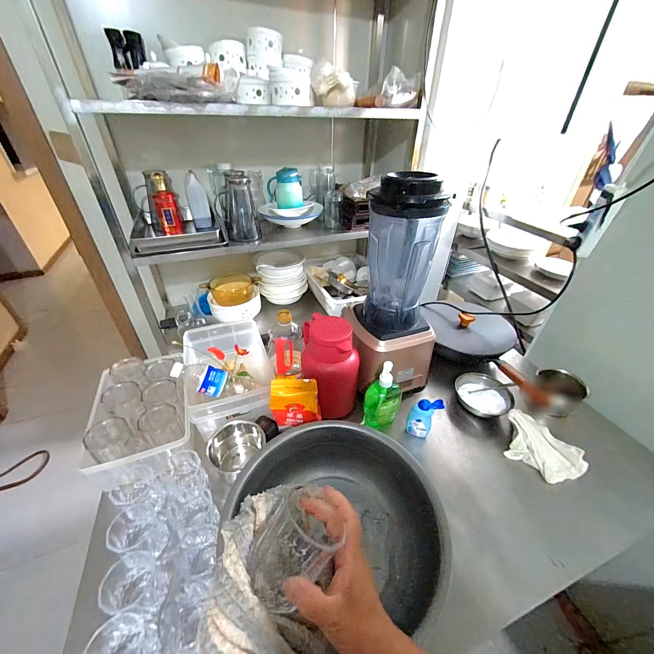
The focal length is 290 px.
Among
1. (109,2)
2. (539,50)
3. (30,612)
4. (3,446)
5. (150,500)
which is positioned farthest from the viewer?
(3,446)

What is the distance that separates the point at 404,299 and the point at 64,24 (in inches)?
57.89

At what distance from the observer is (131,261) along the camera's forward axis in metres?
1.048

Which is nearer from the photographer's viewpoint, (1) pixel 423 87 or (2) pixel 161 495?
(2) pixel 161 495

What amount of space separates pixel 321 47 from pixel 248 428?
1588 mm

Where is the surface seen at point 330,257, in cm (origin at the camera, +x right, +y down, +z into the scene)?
(2.3, -41.8, 175.8)

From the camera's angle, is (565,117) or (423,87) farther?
(565,117)

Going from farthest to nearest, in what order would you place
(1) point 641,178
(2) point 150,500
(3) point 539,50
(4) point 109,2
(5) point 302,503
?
(3) point 539,50 > (4) point 109,2 > (1) point 641,178 > (2) point 150,500 > (5) point 302,503

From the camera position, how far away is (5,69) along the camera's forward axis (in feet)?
3.301

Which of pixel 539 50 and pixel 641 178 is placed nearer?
pixel 641 178

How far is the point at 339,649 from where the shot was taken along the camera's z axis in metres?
0.240

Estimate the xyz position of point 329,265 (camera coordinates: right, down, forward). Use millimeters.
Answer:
(17, -362, 1709)

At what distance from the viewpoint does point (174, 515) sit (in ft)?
1.728

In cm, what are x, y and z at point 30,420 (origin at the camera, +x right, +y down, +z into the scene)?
(-166.4, 52.2, 163.2)

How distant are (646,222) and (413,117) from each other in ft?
2.629

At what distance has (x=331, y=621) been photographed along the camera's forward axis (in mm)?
245

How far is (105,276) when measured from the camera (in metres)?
1.432

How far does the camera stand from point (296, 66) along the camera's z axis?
1.142 metres

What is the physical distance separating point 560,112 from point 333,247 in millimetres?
1196

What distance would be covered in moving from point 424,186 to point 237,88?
88.9 centimetres

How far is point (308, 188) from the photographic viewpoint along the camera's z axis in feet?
4.854

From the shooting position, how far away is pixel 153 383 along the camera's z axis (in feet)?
2.201

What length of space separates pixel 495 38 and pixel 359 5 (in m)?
0.732
